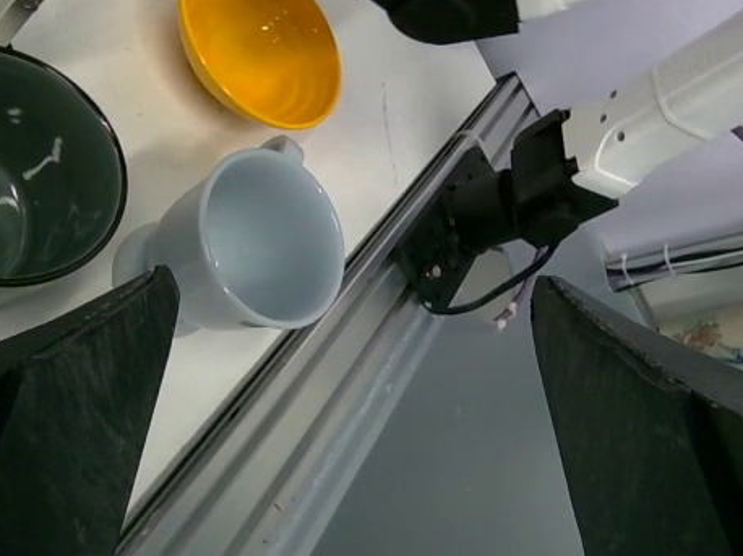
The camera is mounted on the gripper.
To centre the orange bowl near (258, 42) by extending the frame, which side should I extend, right or left?
Answer:
Left.
Imagine wiping the image blank with a sideways stroke beginning at the left border. Does the orange bowl near (258, 42) vanish ahead of the centre point?
Answer:
Yes.
